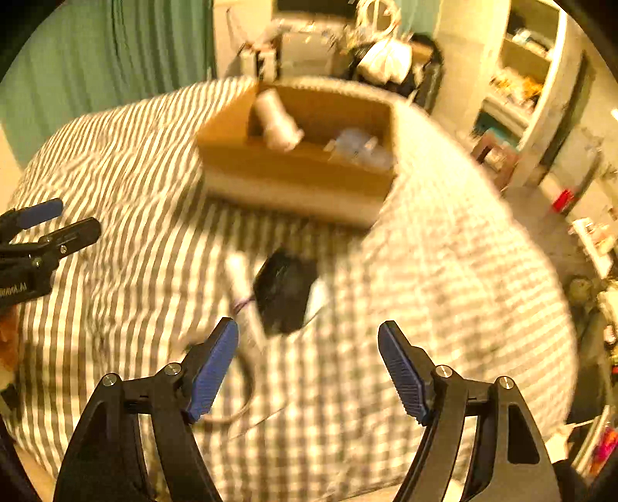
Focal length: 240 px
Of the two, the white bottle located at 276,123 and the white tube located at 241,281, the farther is the white bottle.
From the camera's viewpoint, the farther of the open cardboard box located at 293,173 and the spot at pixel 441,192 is the spot at pixel 441,192.
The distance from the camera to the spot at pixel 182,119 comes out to 40.1 cm.
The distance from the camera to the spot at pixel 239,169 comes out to 23.3 cm.
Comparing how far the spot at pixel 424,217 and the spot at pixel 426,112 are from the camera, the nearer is the spot at pixel 424,217.
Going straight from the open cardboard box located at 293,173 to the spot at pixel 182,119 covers 38.5 cm.
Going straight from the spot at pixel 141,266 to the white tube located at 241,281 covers 12.7 cm.
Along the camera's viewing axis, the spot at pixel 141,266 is 22.4 cm out.
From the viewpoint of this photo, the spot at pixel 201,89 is 44.3 cm away.
